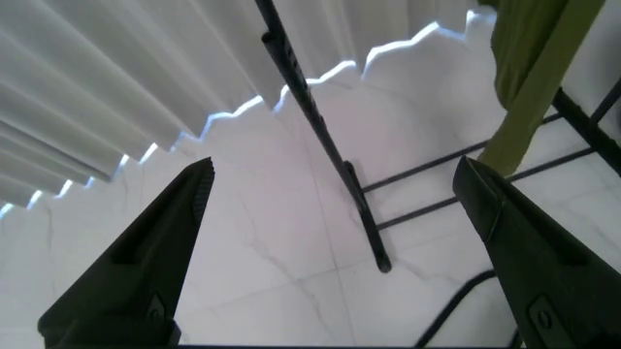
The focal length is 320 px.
Roughly how far is the spot at (70, 240) from the spot at (61, 124) in the actual scene?
=> 0.56 m
How far is the spot at (417, 329) from the spot at (404, 102)?
=> 0.79 m
What's the depth of the spot at (70, 240) in this frame?
=> 1.44 m
Give me the range from the camera to the spot at (235, 182).
=> 1.29 m
The spot at (61, 124) and the spot at (417, 329): which one is nearer to the camera?
=> The spot at (417, 329)
